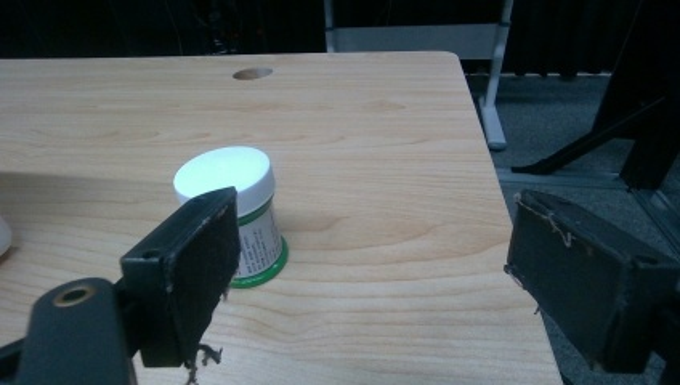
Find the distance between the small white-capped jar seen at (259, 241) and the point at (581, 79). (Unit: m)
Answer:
The distance of the small white-capped jar seen at (259, 241) from the point at (581, 79) is about 2.413 m.
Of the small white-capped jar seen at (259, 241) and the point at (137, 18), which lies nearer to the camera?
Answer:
In the depth comparison of the small white-capped jar seen at (259, 241) and the point at (137, 18), the closer one is the small white-capped jar seen at (259, 241).
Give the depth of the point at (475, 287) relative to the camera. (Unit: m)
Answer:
The point at (475, 287) sits 0.157 m from the camera.
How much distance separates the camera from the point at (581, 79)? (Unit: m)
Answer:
From where the picture was taken, the point at (581, 79) is about 1.985 m away.
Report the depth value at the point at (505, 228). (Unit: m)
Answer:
The camera's distance to the point at (505, 228) comes out to 0.186 m.
